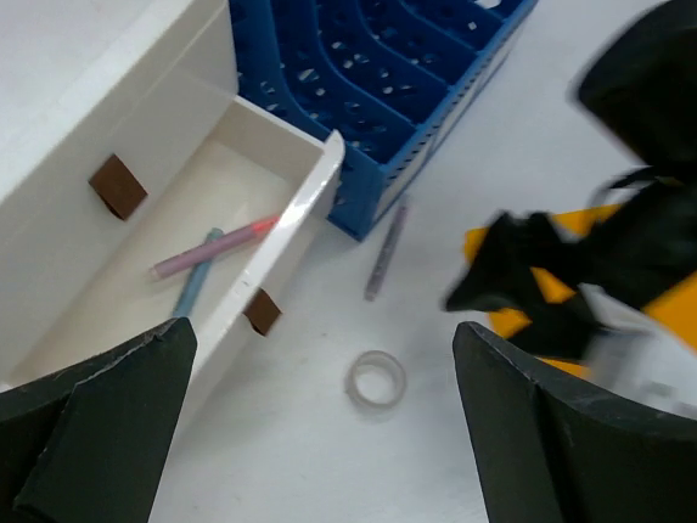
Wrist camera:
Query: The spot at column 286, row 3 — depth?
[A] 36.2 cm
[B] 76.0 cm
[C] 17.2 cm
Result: A
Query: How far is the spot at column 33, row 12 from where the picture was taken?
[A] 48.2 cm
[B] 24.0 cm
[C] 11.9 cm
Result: B
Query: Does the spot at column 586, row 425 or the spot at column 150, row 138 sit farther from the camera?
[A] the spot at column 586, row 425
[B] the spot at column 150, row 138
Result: B
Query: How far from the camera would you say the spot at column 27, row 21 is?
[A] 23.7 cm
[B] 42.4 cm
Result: A
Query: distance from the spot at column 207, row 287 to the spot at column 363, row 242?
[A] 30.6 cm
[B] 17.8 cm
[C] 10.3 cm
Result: B
